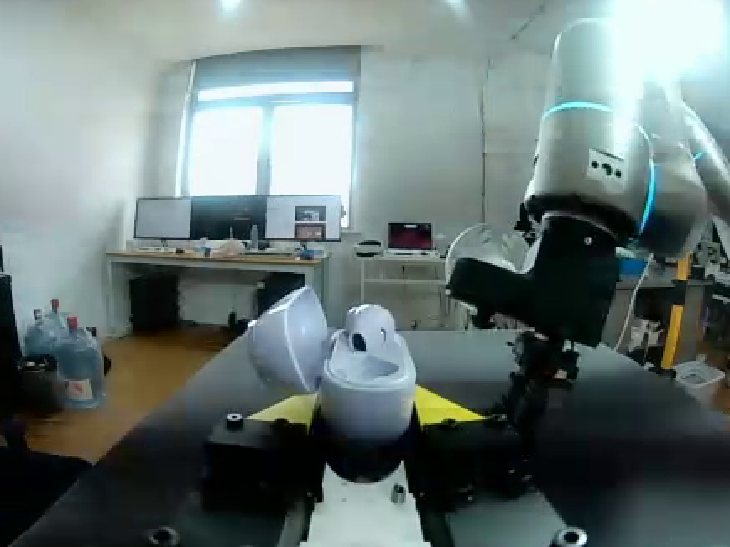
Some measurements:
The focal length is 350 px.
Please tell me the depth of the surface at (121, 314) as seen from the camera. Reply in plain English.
The surface at (121, 314) has a depth from the camera of 239 centimeters.
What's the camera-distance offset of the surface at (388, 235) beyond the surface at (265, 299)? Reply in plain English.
The depth offset of the surface at (388, 235) relative to the surface at (265, 299) is 34 centimeters.
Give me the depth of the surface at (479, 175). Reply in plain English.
The picture puts the surface at (479, 175) at a depth of 273 centimeters.
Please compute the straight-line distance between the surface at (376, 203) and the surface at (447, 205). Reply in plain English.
The straight-line distance between the surface at (376, 203) and the surface at (447, 205) is 57 centimeters.
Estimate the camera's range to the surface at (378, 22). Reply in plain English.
In this image, the depth of the surface at (378, 22) is roughly 222 centimeters.
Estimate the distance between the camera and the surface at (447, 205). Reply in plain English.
The distance from the camera to the surface at (447, 205) is 277 centimeters.
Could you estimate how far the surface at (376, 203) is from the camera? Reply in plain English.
Seen from the camera, the surface at (376, 203) lies at a depth of 281 centimeters.
